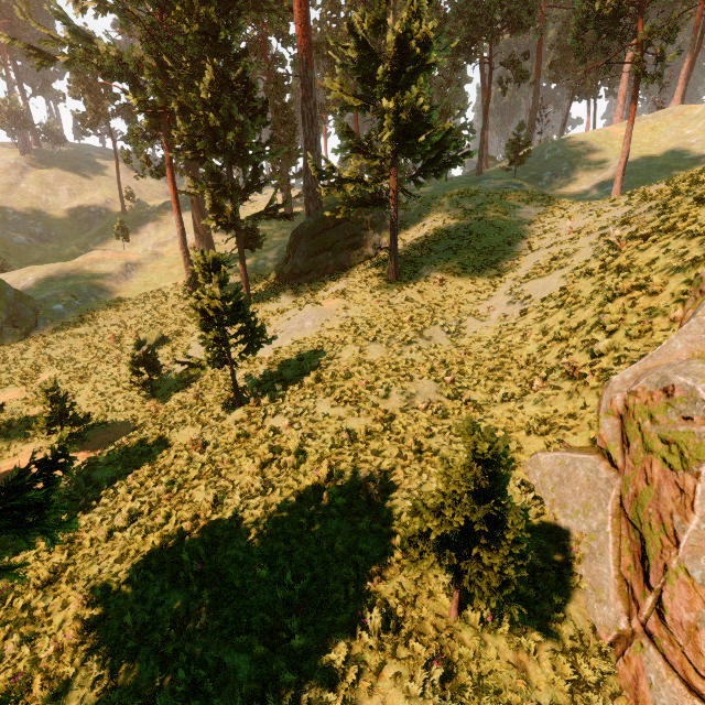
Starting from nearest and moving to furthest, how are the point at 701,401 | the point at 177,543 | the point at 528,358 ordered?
the point at 701,401 < the point at 177,543 < the point at 528,358

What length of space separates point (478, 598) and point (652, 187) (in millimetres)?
25454

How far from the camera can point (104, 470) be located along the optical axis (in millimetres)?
13594

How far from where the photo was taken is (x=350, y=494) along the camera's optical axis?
26.9ft

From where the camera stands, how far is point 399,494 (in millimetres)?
8227

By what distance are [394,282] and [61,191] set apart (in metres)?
71.7

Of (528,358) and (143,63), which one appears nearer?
(528,358)

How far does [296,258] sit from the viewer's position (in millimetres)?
29734

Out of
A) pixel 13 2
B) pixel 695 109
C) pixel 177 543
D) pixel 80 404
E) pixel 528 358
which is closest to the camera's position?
pixel 177 543

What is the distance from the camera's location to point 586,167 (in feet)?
137

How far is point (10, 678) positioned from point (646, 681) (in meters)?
10.6

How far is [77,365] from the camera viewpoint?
23.2 metres

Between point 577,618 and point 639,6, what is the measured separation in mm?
40480

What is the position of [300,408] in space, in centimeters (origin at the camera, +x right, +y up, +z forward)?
(-185, -197, 1246)

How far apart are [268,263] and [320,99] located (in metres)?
59.2

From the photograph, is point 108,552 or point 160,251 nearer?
point 108,552

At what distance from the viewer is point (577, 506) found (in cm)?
717

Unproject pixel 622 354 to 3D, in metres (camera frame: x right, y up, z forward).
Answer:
(6.78, -0.04, 8.84)

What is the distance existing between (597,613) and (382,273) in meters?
20.6

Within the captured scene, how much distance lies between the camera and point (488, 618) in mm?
5699

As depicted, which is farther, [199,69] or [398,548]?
[199,69]

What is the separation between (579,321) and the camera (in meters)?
11.7

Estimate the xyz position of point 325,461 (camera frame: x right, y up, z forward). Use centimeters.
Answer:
(-74, -296, 960)
